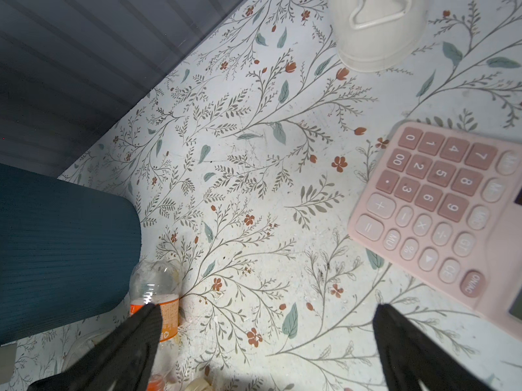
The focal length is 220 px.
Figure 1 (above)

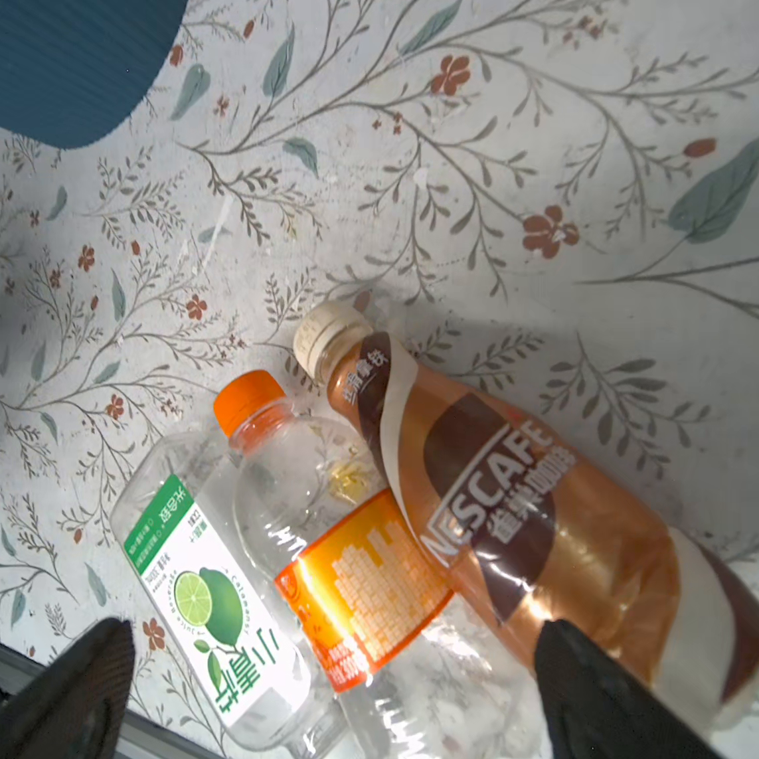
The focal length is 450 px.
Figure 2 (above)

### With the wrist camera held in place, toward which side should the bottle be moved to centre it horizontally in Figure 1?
right

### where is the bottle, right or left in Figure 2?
right

